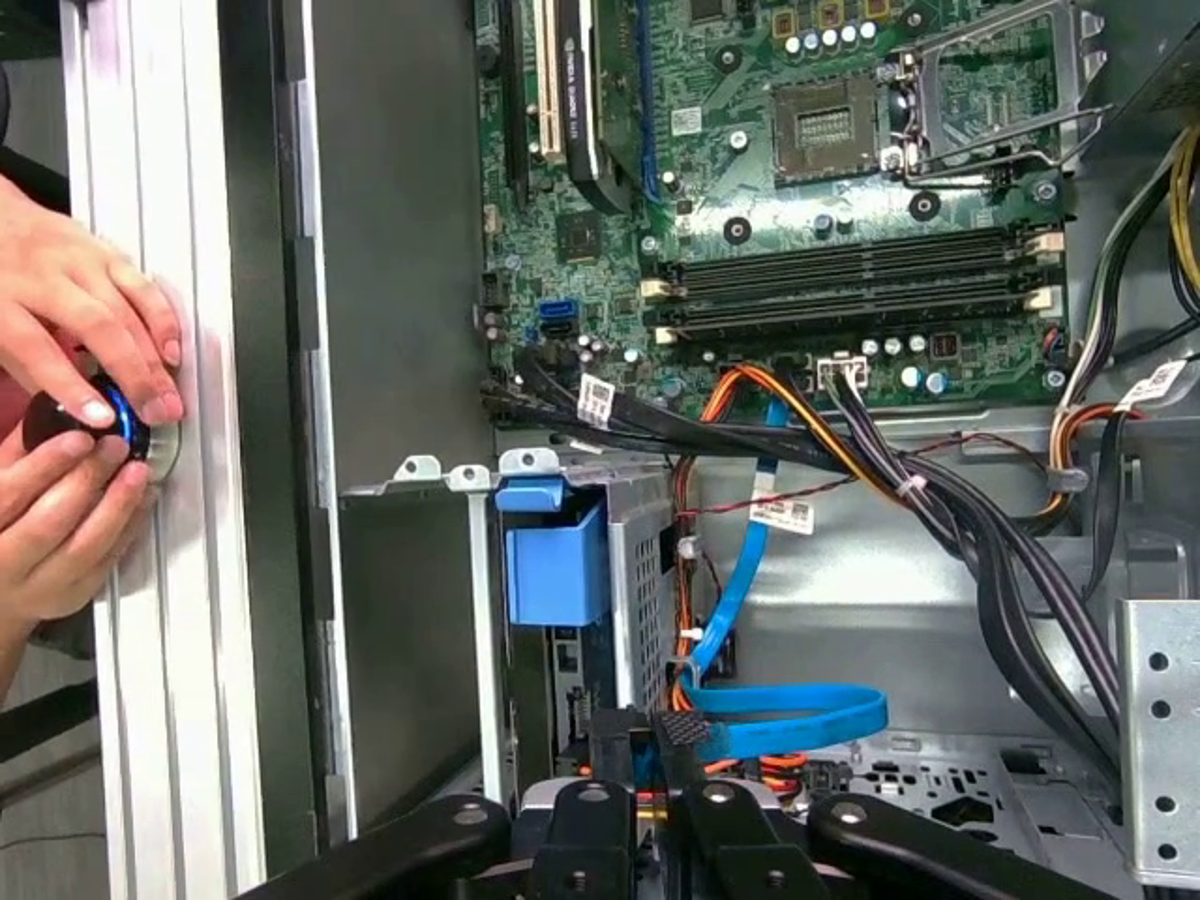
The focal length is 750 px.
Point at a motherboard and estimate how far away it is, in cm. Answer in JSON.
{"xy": [773, 182], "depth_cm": 31.7}
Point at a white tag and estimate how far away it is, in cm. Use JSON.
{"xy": [597, 394], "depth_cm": 26.7}
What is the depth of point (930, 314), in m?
0.29
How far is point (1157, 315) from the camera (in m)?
0.28
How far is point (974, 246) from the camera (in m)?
0.29
